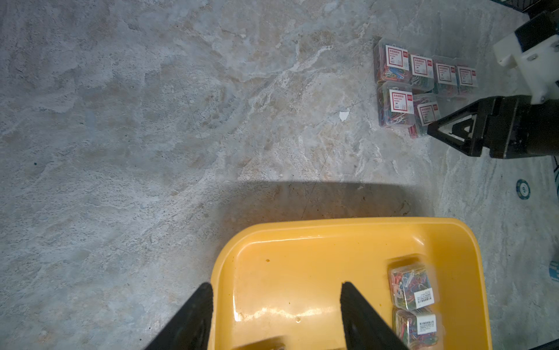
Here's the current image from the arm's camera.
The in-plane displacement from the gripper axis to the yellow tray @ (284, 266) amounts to 11 mm to the right and 125 mm down.
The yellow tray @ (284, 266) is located 173 mm from the end effector's fingertips.
